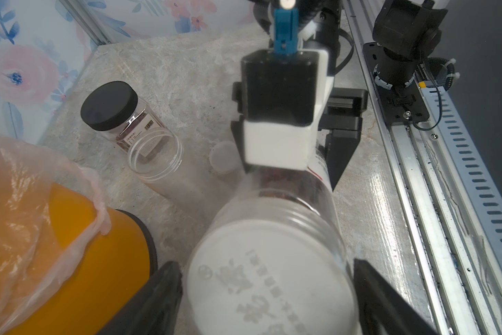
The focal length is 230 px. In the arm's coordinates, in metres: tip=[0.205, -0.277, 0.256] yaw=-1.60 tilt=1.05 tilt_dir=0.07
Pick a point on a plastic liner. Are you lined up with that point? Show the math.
Plastic liner: at (66, 264)
Going straight down, the gripper lands at: (267, 269)
Offset right in the picture ≈ -0.190 m
Offset up in the picture ≈ 0.014 m
Picture right, in the arm's axes = (cos(yaw), sin(yaw)) = (cos(-1.60), sin(-1.60)) = (-0.029, -1.000)
Picture up, in the arm's axes = (-sin(yaw), cos(yaw)) = (1.000, -0.029)
Move = offset right × picture right + offset up × picture up = -0.190 × (-0.029, -1.000) + 0.014 × (1.000, -0.029) = (0.020, 0.190) m
New position = tip + move = (0.205, -0.277) + (0.020, 0.190) = (0.225, -0.087) m
Distance to move = √(0.020² + 0.190²) = 0.191 m
Lined up (within 0.02 m)? 0.191 ≥ 0.02, so no
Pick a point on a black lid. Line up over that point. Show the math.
Black lid: at (120, 114)
Going straight down, the gripper lands at: (267, 269)
Offset right in the picture ≈ -0.253 m
Offset up in the picture ≈ 0.216 m
Picture right, in the arm's axes = (cos(yaw), sin(yaw)) = (cos(-1.60), sin(-1.60)) = (-0.029, -1.000)
Picture up, in the arm's axes = (-sin(yaw), cos(yaw)) = (1.000, -0.029)
Move = offset right × picture right + offset up × picture up = -0.253 × (-0.029, -1.000) + 0.216 × (1.000, -0.029) = (0.223, 0.247) m
New position = tip + move = (0.205, -0.277) + (0.223, 0.247) = (0.428, -0.030) m
Distance to move = √(0.223² + 0.247²) = 0.333 m
Already lined up (within 0.02 m)? 0.333 ≥ 0.02, so no
